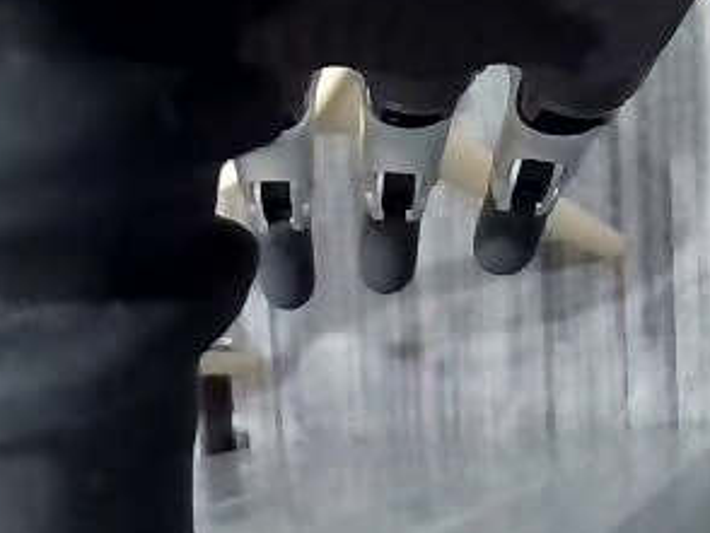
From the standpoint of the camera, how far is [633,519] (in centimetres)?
35.1

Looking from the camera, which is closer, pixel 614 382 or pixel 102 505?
pixel 102 505

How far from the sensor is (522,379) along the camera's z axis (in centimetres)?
68.6

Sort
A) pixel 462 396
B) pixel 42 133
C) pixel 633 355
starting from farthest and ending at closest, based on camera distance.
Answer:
pixel 462 396 > pixel 633 355 > pixel 42 133

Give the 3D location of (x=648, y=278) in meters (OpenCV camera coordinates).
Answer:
(0.251, 0.012, 0.625)

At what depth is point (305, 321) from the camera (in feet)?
2.745

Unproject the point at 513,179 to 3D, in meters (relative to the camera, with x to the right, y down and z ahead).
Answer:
(0.036, -0.019, 0.168)

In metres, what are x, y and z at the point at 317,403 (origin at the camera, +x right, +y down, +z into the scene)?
(-0.045, 0.159, 0.825)

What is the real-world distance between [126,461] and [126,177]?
2.3 cm

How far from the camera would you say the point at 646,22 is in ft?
0.279

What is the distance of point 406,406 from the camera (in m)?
0.757

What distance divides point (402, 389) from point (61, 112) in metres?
0.731

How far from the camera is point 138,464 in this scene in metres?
0.059

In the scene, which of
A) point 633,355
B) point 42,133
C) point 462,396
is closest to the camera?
point 42,133

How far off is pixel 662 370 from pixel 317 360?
1.222ft

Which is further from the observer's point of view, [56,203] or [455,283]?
[455,283]

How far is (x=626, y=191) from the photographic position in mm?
639

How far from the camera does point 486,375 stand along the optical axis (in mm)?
707

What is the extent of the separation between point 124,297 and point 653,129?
644 millimetres

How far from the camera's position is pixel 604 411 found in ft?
2.106

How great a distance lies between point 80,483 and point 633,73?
8.6cm

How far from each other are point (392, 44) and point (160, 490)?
0.048 meters

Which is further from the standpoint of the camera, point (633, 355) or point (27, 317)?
point (633, 355)
